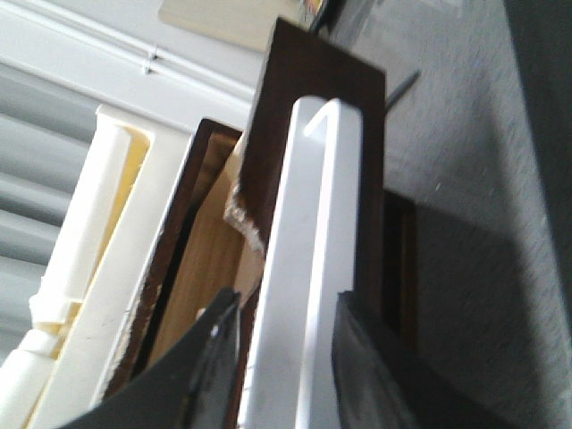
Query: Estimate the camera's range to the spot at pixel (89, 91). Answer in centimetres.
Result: 90.9 cm.
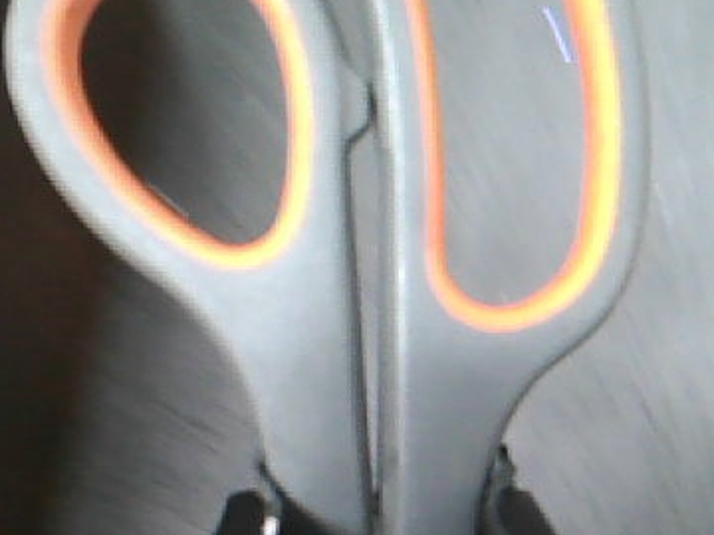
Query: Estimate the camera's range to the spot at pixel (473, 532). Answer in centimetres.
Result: 11.1 cm.
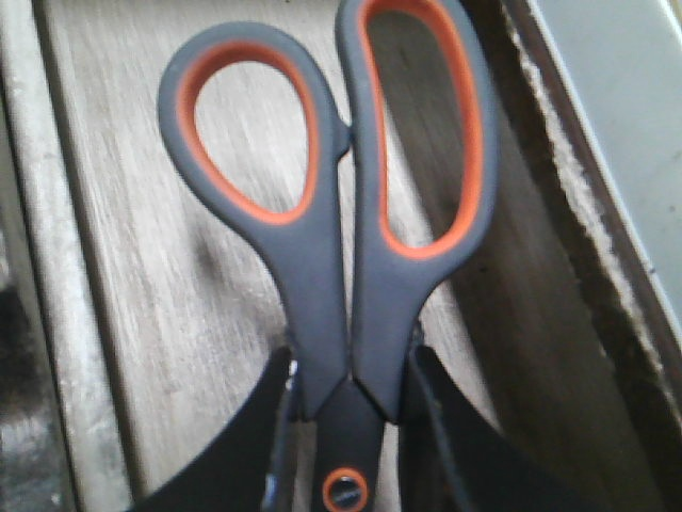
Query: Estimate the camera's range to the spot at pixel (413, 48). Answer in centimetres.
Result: 22.2 cm.
